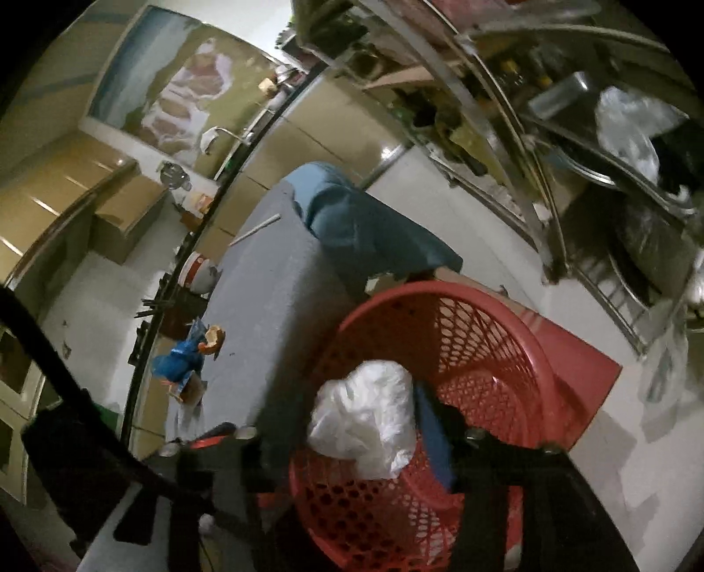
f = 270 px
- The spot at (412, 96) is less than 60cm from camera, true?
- no
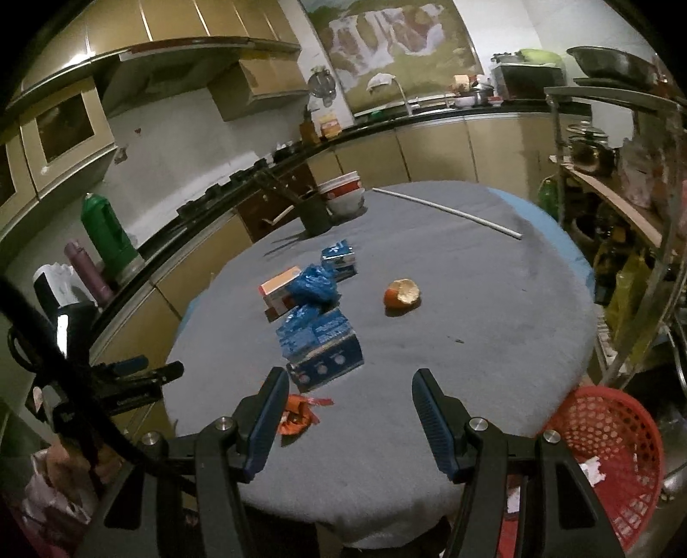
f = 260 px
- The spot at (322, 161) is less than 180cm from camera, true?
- yes
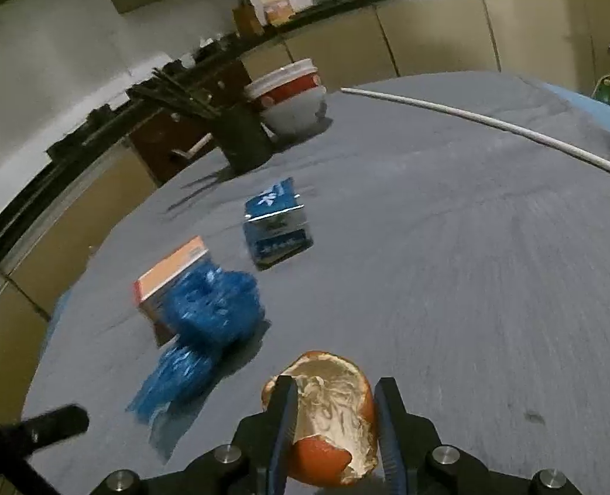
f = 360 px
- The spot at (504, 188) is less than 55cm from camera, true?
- yes
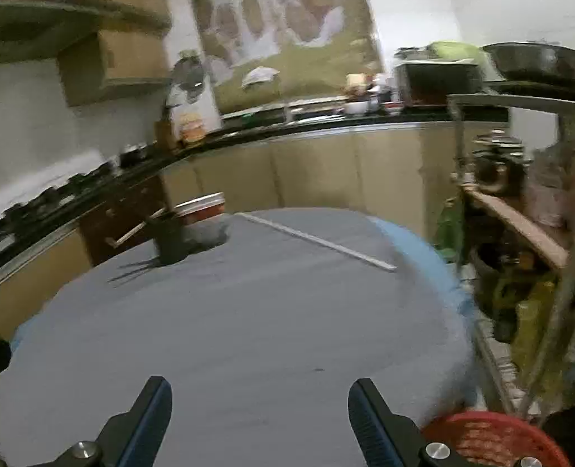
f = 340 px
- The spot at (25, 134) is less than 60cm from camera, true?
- no
